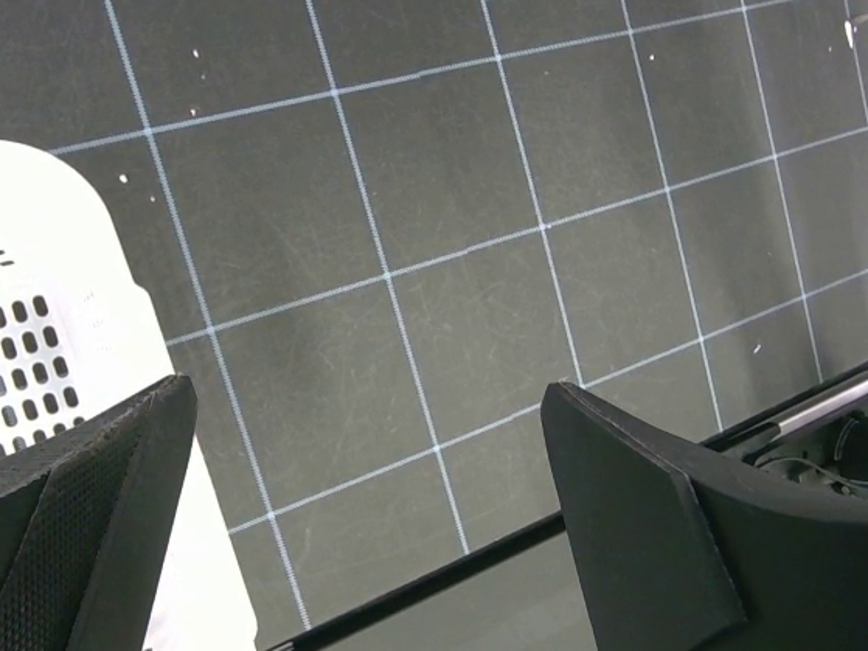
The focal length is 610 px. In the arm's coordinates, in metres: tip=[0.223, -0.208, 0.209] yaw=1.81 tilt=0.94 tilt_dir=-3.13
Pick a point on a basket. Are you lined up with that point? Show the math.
Basket: at (24, 328)
Going straight down, the gripper lands at: (264, 364)
Gap right in the picture ≈ -0.117 m
Gap up in the picture ≈ 0.019 m
Picture right, in the arm's axes = (cos(yaw), sin(yaw)) = (cos(1.81), sin(1.81)) = (-0.237, 0.972)
Picture up, in the arm's axes = (-sin(yaw), cos(yaw)) = (-0.972, -0.237)
Move = gap right · picture right + gap up · picture up = -0.117 · (-0.237, 0.972) + 0.019 · (-0.972, -0.237) = (0.009, -0.118) m
Goal = tip + move = (0.223, -0.208) + (0.009, -0.118) = (0.232, -0.326) m
Length of the move = √(0.009² + (-0.118)²) = 0.118 m
Lined up (within 0.02 m)? 0.118 ≥ 0.02, so no
